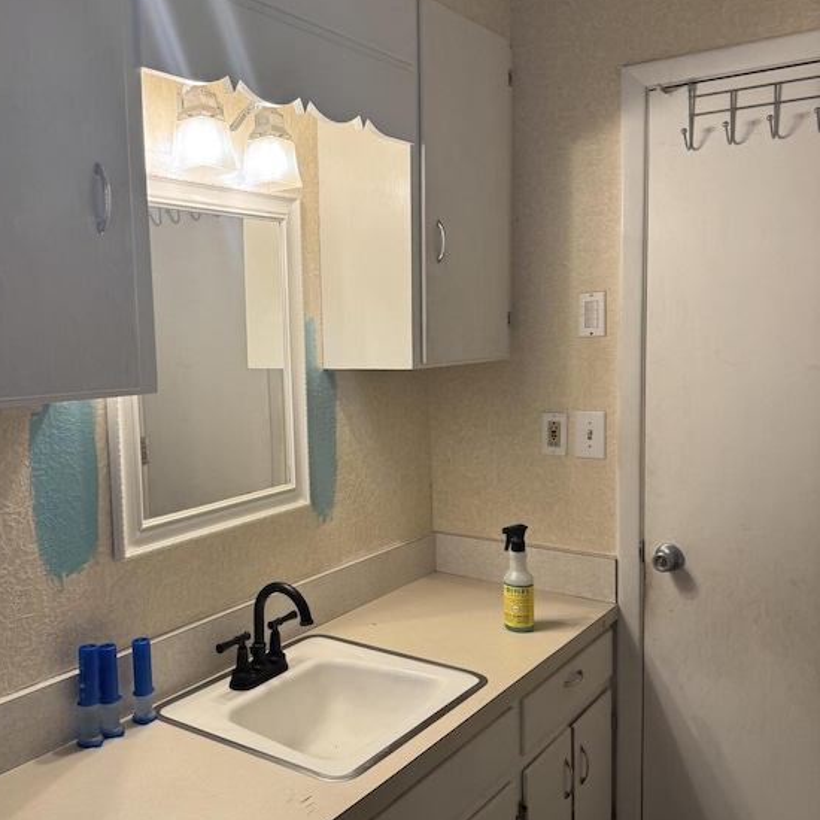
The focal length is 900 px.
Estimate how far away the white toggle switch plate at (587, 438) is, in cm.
237.5
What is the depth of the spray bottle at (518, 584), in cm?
211.1
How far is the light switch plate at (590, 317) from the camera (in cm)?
234.6
